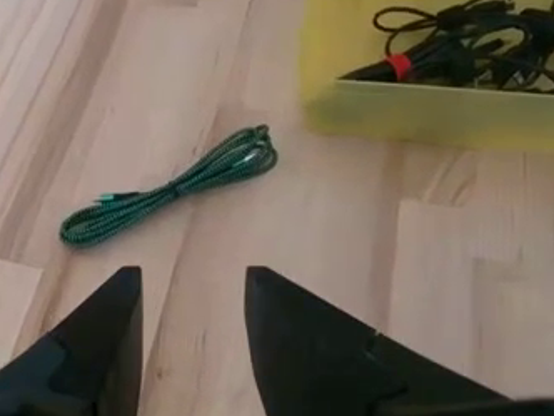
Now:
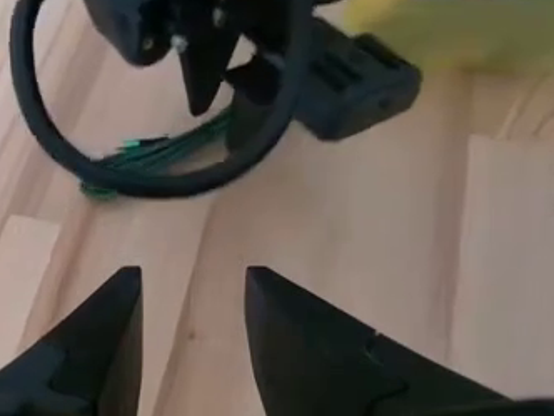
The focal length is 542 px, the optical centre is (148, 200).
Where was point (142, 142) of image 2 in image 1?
[116, 196]
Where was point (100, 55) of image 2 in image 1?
[78, 114]
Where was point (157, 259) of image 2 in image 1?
hidden
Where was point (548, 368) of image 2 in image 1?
hidden
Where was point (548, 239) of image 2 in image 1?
[462, 292]
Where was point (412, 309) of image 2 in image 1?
hidden
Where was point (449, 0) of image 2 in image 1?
[382, 87]
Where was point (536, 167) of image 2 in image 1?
[454, 229]
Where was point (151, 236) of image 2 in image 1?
hidden
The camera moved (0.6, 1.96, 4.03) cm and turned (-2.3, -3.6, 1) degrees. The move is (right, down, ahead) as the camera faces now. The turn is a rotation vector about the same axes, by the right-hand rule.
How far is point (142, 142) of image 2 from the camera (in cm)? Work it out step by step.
In image 1: (116, 196)
Lens distortion: small
Corrected for the turn = (116, 196) rotated by (2.3, 3.6, -1) degrees = (150, 175)
Disparity in y = 175 - 142 = 33 px
Pixels from centre = 175 - 200 = -25 px
Depth = (focal length * move down - pixels from centre * move ahead) / disparity = (542 * 1.96 - (-25) * 4.03) / 33 = (1062.32 - (-100.75)) / 33 = 1163.07 / 33 = 35.2 cm
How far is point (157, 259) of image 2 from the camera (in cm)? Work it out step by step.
In image 1: hidden, so can't triangulate
Depth by eye ~ 33.1 cm
